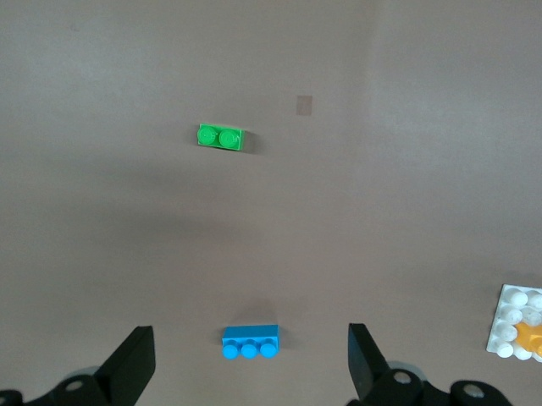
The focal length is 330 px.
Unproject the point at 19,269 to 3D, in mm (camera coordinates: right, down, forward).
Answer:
(-458, 113, 585)

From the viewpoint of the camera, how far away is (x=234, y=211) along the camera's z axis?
1.791 feet

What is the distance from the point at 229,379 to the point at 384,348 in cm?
29.1

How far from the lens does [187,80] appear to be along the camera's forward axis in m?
0.51

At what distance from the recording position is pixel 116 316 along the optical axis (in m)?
0.59

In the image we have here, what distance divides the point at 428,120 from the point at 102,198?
1.782ft

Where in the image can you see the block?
(532, 336)

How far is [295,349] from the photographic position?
593 millimetres

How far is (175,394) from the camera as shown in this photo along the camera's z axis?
24.57 inches

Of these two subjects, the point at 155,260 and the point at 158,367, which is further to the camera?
the point at 158,367

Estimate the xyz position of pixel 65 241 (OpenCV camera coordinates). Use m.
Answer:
(-0.364, 0.061, 0.570)

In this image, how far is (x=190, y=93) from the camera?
511 mm

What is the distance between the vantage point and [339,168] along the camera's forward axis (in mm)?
523

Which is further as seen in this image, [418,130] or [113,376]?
[418,130]

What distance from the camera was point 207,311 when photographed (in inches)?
23.04

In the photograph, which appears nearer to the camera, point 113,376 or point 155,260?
point 113,376

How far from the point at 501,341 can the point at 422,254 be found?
0.21 metres

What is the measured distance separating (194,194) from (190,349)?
29.2 cm
